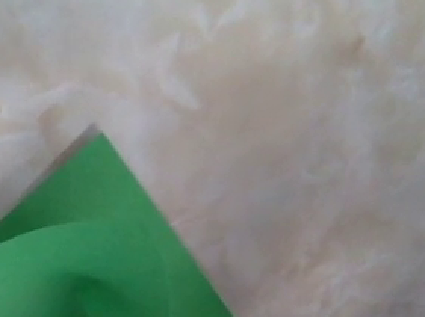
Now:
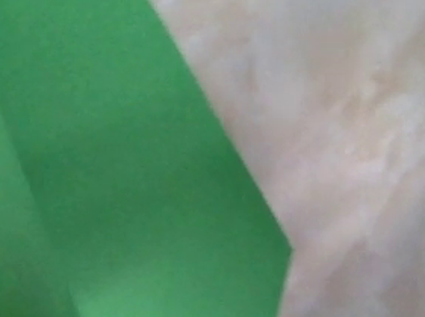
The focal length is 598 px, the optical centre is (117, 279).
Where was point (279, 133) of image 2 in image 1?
[244, 289]
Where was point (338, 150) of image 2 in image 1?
[285, 297]
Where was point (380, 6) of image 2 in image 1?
[308, 212]
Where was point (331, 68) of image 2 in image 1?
[277, 250]
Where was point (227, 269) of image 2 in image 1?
out of view
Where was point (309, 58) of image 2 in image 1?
[262, 245]
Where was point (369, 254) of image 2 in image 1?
out of view
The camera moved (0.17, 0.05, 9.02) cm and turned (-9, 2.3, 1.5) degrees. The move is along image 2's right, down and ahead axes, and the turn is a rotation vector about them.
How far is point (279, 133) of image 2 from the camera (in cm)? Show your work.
In image 1: (244, 289)
Lens distortion: small
Corrected for the turn = (244, 289) rotated by (9, -2.3, -1.5) degrees = (219, 192)
Disparity in x = 219 − 279 = -60 px
Pixels from centre = 219 − 117 = 102 px
Depth = (focal length × move right − pixels from centre × move ahead) ÷ disparity = (598 × 0.17 − 102 × 9.02) ÷ (-60) = (101.66 − 920.04) ÷ (-60) = -818.38 ÷ (-60) = 13.6 cm
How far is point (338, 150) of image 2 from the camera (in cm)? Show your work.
In image 1: (285, 297)
Lens distortion: small
Corrected for the turn = (285, 297) rotated by (9, -2.3, -1.5) degrees = (260, 199)
Disparity in x = 260 − 338 = -78 px
Pixels from centre = 260 − 117 = 143 px
Depth = (focal length × move right − pixels from centre × move ahead) ÷ disparity = (598 × 0.17 − 143 × 9.02) ÷ (-78) = (101.66 − 1289.86) ÷ (-78) = -1188.2 ÷ (-78) = 15.2 cm
